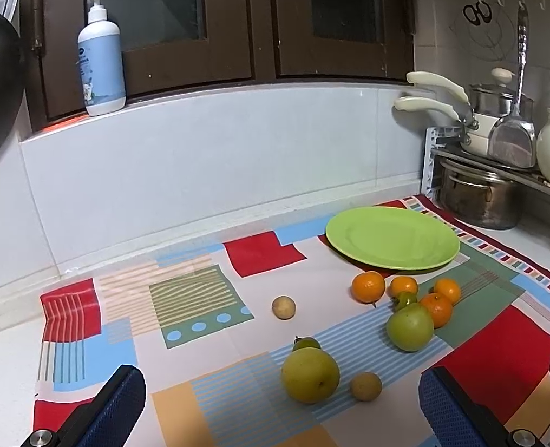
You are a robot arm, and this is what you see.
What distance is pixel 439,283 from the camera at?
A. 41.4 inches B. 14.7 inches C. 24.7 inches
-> B
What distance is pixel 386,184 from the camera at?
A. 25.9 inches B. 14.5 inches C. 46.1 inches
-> A
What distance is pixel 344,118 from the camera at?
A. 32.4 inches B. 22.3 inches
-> B
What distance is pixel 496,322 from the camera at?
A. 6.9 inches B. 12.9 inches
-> B
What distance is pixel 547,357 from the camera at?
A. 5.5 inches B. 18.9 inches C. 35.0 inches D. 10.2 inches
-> D
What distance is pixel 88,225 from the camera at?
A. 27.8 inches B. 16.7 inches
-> B
